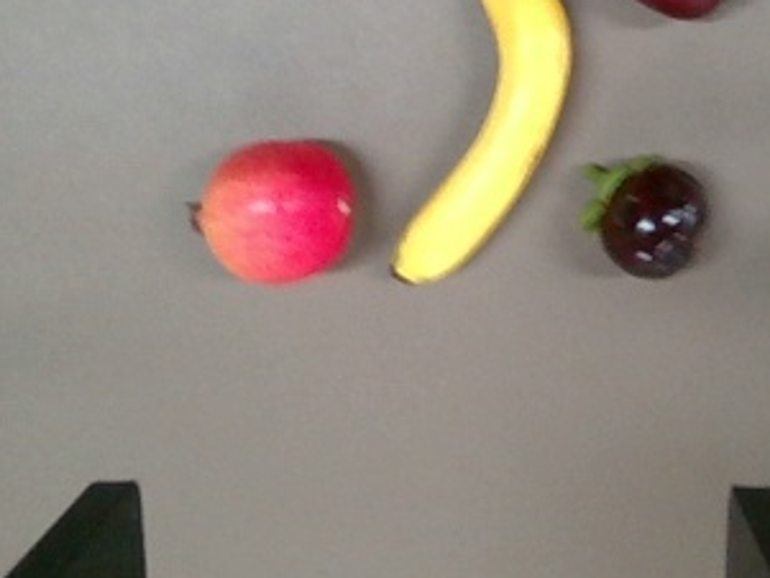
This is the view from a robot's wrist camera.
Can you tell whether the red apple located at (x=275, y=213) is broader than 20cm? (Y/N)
N
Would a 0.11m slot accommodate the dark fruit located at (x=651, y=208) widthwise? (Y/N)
Y
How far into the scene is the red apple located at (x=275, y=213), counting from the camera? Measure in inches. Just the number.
19.8
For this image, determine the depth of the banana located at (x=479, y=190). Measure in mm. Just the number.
520
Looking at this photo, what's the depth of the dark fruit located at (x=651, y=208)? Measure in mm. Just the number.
503
